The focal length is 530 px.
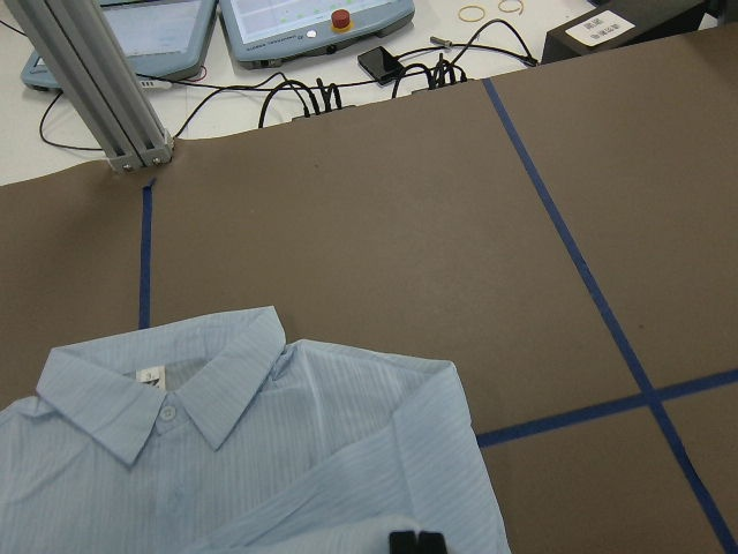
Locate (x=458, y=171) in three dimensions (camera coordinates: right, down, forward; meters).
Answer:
(0.091, -0.108, 0.555)

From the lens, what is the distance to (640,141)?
0.56 m

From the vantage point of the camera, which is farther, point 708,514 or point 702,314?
point 702,314

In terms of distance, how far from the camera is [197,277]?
20.15 inches

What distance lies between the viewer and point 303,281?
498 mm

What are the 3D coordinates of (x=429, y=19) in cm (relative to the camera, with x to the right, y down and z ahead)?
(9.8, -42.4, 88.3)

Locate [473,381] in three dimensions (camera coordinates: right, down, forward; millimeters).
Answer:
(83, 86, 431)

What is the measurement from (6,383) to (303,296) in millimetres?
272

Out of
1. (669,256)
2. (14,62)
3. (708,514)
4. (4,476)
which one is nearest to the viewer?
(708,514)

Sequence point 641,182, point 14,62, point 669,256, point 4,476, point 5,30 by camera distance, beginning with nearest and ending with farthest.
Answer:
point 4,476
point 669,256
point 641,182
point 14,62
point 5,30

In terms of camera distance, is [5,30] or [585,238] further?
[5,30]

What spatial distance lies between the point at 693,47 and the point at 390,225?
17.14 inches

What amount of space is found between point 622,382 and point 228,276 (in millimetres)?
355

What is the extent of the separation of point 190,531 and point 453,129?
45.8cm

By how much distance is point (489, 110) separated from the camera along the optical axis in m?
0.60

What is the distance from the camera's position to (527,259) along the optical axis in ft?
1.60

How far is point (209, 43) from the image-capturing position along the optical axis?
0.89m

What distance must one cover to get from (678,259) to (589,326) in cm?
11.1

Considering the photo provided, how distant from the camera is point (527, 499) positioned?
0.38 meters

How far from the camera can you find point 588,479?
0.38 meters

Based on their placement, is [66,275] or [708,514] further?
[66,275]

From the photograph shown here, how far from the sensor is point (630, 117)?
0.57 m

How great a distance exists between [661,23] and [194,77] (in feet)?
2.25
